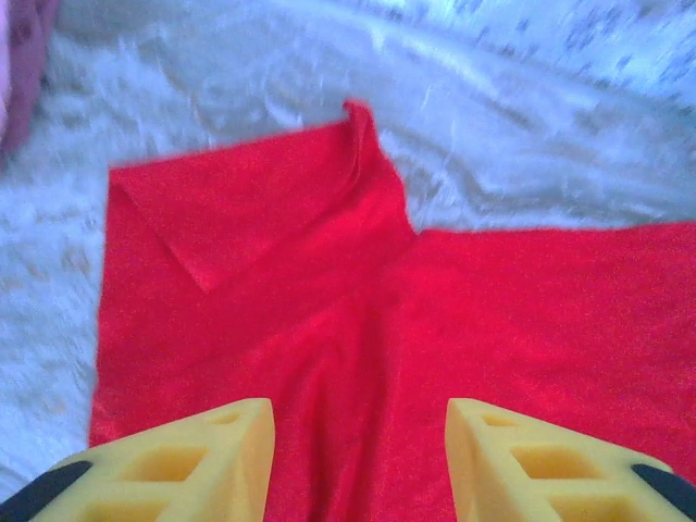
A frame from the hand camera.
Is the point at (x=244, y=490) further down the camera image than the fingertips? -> yes
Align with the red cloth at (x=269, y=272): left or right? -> left
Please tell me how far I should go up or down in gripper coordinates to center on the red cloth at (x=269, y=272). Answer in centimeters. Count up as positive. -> -4.2
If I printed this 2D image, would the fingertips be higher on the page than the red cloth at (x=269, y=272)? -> no
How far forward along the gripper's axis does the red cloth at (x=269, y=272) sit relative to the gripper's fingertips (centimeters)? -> 15.5
